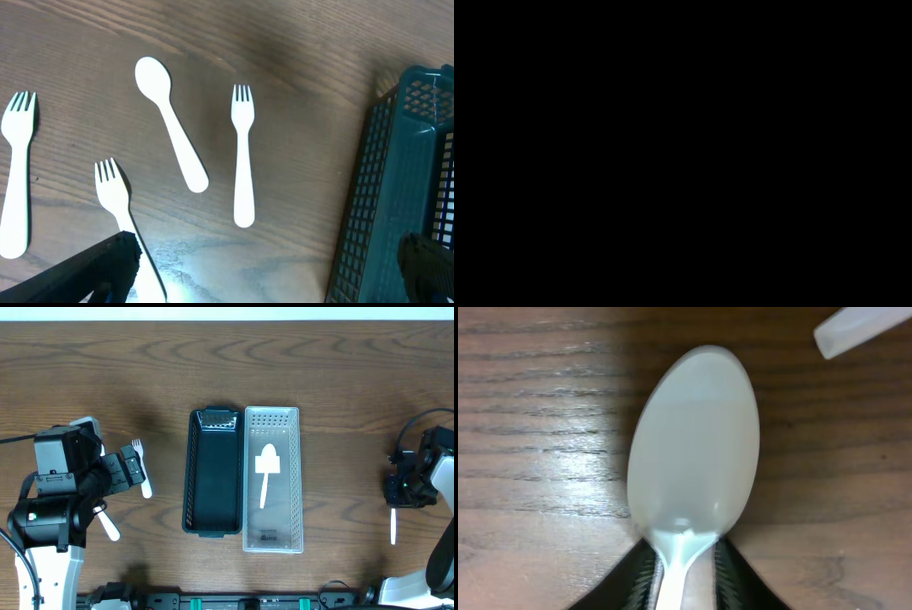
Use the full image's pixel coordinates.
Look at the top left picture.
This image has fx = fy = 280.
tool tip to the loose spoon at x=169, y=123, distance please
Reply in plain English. Straight-line range from the fingertips to the loose spoon at x=169, y=123: 24.0cm.
